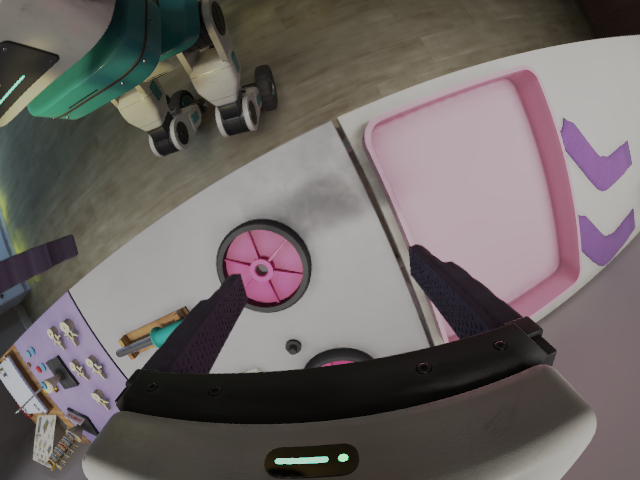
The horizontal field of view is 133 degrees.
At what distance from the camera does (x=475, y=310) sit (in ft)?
0.331

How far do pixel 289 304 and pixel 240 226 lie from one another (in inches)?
6.46

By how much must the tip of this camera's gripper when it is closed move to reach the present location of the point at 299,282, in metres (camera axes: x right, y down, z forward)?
(-0.042, 0.052, 0.295)

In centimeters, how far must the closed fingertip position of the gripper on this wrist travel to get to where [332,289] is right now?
31.2

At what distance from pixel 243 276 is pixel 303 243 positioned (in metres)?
0.133

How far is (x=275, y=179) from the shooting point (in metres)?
0.462

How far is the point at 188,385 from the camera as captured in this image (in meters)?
0.070

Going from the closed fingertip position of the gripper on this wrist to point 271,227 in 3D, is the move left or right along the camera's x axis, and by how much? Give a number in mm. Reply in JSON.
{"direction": "left", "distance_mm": 85}

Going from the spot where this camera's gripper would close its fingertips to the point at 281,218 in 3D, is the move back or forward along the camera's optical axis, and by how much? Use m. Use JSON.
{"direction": "forward", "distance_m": 0.272}

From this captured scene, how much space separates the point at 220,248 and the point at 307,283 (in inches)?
6.52

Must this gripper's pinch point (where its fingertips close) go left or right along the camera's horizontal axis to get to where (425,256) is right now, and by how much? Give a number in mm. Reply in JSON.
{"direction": "right", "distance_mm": 65}

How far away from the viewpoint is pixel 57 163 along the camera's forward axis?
120.6cm

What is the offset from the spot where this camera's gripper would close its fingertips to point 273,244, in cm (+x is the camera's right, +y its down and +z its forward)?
(-8.7, -1.8, 27.8)

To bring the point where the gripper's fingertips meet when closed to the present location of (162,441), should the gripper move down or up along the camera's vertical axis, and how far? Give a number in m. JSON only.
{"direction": "down", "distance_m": 0.023}

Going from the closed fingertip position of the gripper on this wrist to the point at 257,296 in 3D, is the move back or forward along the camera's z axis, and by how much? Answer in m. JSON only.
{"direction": "forward", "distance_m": 0.304}

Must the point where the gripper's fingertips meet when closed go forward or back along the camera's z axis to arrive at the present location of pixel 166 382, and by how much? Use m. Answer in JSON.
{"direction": "back", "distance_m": 0.135}

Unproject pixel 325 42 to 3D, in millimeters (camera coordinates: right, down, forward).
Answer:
(26, -931, 1074)

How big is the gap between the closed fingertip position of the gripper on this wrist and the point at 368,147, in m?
0.236

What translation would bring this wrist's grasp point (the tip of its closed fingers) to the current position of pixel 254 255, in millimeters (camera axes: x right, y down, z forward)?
(-123, 2, 284)

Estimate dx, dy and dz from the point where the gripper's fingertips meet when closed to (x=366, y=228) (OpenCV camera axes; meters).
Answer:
(0.077, -0.047, 0.275)
